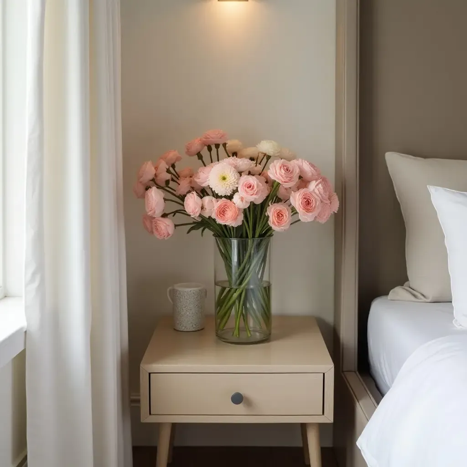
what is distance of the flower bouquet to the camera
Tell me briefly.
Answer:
The camera is 174 cm from the flower bouquet.
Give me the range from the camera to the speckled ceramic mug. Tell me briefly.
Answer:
Around 194 cm.
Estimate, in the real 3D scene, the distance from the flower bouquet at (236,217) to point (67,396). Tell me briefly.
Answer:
I'd say 50 cm.
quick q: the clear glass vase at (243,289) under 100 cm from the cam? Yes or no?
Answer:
no
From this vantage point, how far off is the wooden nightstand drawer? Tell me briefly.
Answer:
I'd estimate 176 cm.
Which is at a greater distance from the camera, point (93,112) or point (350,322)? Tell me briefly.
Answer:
That's point (350,322).
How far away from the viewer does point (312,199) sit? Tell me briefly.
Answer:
175 cm, roughly.
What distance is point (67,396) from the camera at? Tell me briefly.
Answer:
Approximately 155 cm.
